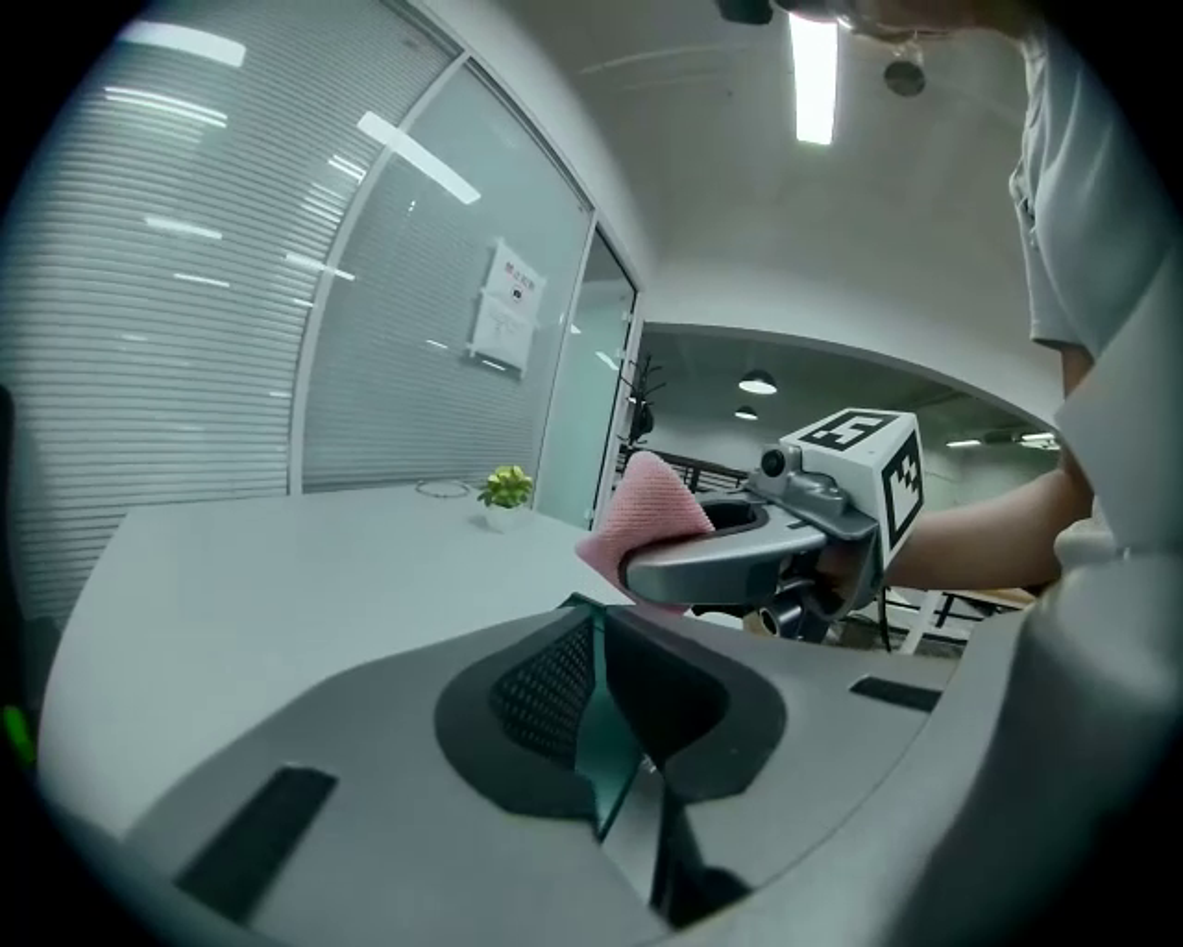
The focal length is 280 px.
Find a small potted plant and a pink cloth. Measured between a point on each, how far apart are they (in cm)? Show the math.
Small potted plant: at (507, 489), depth ≈ 61.4 cm
Pink cloth: at (655, 507), depth ≈ 12.4 cm
Gap in the image plane ≈ 22.0 cm
Depth gap = 61.4 − 12.4 = 49.0 cm
Straight-line distance = √(gap in the image plane² + depth gap²) = √(22.0² + 49.0²) = 53.7 cm
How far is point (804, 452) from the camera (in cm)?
14.0
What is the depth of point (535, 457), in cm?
139.6
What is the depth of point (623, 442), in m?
2.262
